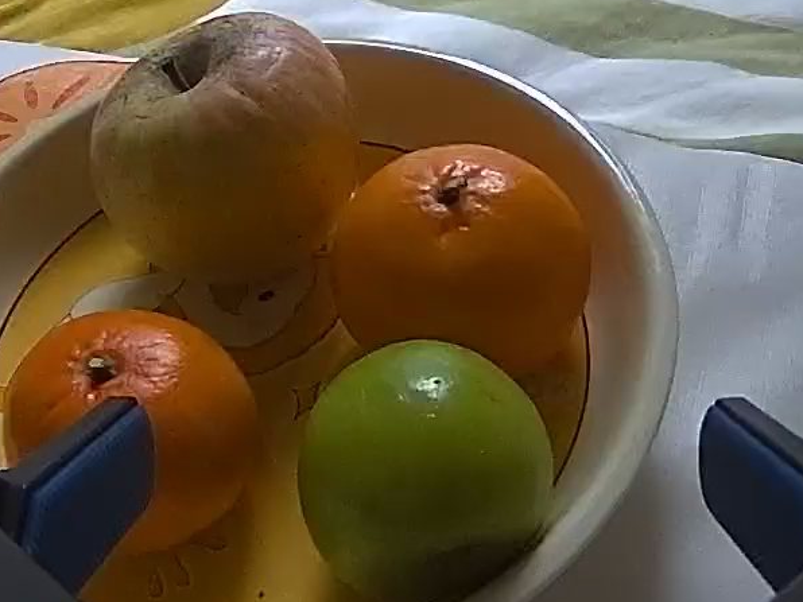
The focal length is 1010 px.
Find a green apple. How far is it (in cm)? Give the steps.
Pixel: (427, 465)
Edges: (306, 526), (542, 417)
Size in pixels = √((542 - 306)² + (526 - 417)²) = 260 px
Actual size ≈ 4.4 cm
Depth = focal length · actual size / size in pixels = 1010 · 4.4 / 260 = 17.1 cm
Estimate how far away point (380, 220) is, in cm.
22.6
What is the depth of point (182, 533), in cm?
20.6
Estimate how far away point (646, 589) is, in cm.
20.8
